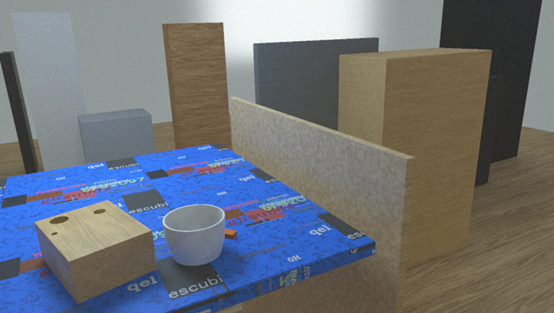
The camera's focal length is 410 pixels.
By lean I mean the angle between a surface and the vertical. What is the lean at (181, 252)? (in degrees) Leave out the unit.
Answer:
10
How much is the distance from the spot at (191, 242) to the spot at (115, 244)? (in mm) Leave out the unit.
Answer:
114
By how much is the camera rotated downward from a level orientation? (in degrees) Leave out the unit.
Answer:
18
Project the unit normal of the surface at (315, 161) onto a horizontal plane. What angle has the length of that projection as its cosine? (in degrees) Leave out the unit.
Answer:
0
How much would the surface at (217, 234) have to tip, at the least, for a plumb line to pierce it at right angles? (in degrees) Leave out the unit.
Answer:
87
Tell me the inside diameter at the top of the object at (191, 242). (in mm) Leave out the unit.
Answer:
101
